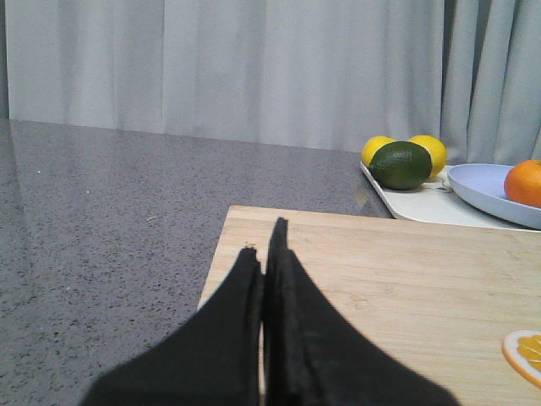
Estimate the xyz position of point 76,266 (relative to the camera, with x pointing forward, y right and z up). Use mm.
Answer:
(320, -149, -63)

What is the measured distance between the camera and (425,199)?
21.65 inches

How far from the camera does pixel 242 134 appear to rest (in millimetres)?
794

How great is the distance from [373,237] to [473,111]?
517 millimetres

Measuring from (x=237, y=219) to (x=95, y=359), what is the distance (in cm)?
18.5

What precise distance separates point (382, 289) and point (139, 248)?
203 mm

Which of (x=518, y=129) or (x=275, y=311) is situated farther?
(x=518, y=129)

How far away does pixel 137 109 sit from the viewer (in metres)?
0.779

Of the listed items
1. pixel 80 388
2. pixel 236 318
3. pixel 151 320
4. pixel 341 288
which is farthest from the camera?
pixel 341 288

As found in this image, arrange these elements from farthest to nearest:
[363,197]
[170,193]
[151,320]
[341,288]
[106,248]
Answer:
[363,197] > [170,193] > [106,248] > [341,288] > [151,320]

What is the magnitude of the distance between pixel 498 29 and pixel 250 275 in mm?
790

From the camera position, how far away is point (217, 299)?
0.086 meters

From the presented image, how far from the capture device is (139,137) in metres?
0.755

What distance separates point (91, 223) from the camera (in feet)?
1.302

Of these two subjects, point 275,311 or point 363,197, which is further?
point 363,197

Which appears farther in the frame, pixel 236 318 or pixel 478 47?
pixel 478 47

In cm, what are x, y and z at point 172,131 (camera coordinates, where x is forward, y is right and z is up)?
(79.2, -18.9, 10.1)

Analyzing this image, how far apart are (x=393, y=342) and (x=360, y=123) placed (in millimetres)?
586

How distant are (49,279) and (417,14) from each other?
67.8 cm

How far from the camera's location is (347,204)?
51.1 centimetres

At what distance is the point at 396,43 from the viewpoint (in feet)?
2.389

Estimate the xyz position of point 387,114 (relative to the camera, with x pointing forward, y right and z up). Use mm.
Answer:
(773, 216, 129)

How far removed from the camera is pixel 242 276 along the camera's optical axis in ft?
0.326
